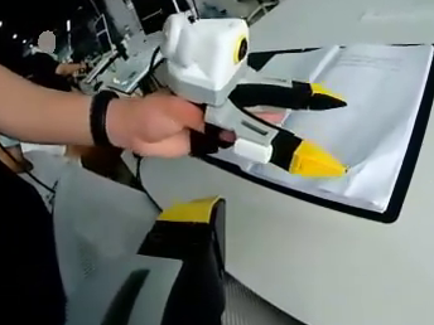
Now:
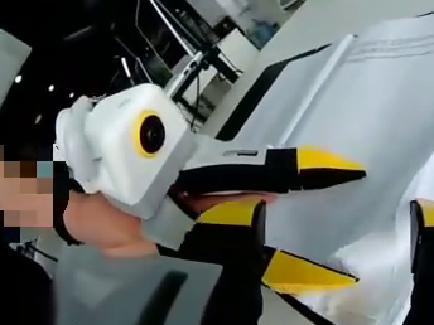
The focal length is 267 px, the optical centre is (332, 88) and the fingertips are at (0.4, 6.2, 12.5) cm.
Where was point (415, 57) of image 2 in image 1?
[388, 70]
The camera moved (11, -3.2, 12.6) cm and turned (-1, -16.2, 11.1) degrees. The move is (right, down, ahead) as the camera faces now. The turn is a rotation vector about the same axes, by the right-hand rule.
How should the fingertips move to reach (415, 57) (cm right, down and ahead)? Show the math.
Match in image 1: (388, 70)
Lens distortion: small
Corrected for the turn = (388, 70) rotated by (1, 16.2, -11.1) degrees = (468, 44)
Parallax in x = 468 - 415 = 53 px
Pixels from centre = 468 - 332 = 136 px
Depth = (focal length · move right - pixels from centre · move ahead) / parallax = (267 · 11 - 136 · 12.6) / 53 = (2937 - 1713.6) / 53 = 1223.4 / 53 = 23.1 cm
Right of the camera ≈ 7.5 cm
Down from the camera ≈ -2.8 cm
From the fingertips = (right, down, depth) - fingertips = (7.5, -2.8, 23.1) - (0.4, 6.2, 12.5) = (7.1, -9.0, 10.6) cm
Between the fingers? no
